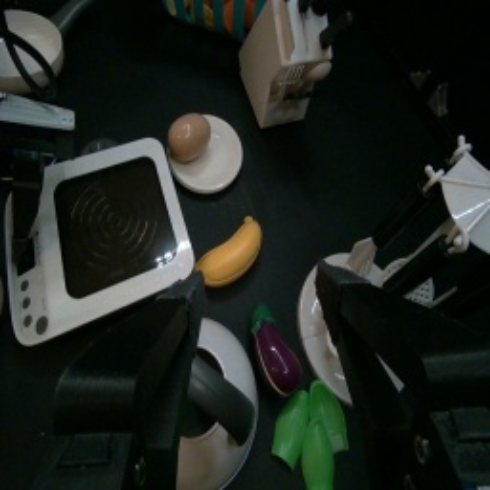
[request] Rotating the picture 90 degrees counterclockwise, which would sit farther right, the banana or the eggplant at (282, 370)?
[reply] The eggplant
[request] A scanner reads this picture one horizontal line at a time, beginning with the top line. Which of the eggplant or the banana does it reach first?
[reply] The banana
